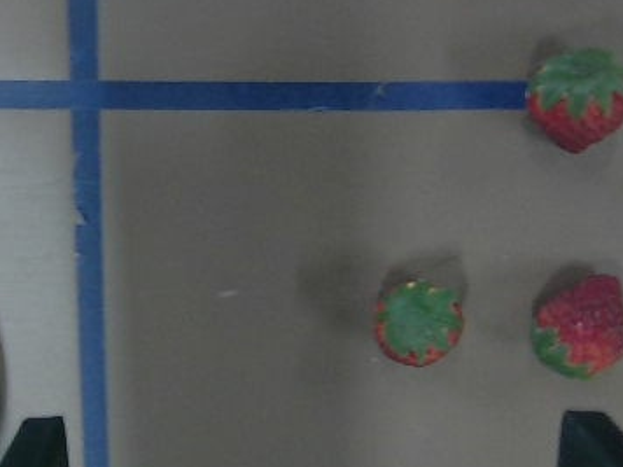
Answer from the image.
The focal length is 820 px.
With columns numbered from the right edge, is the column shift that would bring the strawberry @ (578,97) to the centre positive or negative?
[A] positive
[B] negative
A
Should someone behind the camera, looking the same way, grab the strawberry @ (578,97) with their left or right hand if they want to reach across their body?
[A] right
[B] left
B
